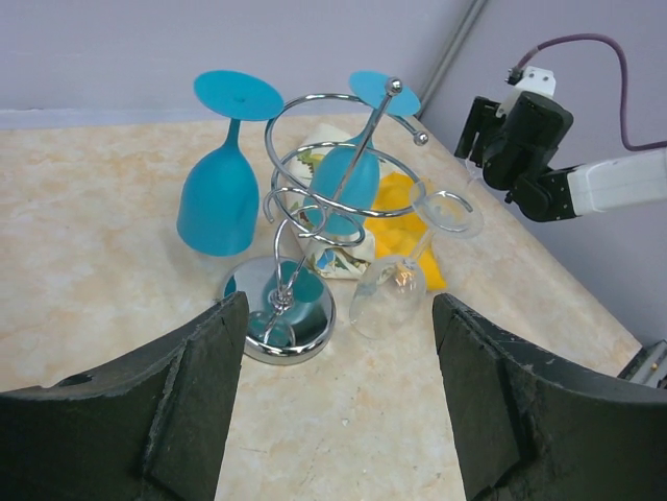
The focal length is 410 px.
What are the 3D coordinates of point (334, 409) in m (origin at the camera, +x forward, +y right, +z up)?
(0.449, -0.005, -0.175)

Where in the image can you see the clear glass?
(388, 297)

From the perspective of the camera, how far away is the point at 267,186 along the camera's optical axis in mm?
643

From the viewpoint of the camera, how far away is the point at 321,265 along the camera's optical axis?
0.55 metres

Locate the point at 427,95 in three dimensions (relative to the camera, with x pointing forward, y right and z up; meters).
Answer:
(1.005, 0.221, 0.385)

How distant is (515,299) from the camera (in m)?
0.68

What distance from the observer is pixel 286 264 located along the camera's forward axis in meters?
0.53

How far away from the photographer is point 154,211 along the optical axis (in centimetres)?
53.4

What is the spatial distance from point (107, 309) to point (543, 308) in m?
0.65

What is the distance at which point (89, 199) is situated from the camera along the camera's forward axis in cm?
51.0

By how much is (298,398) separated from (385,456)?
11.2 centimetres

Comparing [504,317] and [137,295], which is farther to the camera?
[504,317]

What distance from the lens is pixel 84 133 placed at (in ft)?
1.91

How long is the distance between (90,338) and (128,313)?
4.4cm

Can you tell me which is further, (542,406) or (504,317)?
(504,317)

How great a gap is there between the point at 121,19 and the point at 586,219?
0.86 metres

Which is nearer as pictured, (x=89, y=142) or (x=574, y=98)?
(x=89, y=142)

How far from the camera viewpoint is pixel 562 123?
46.9cm
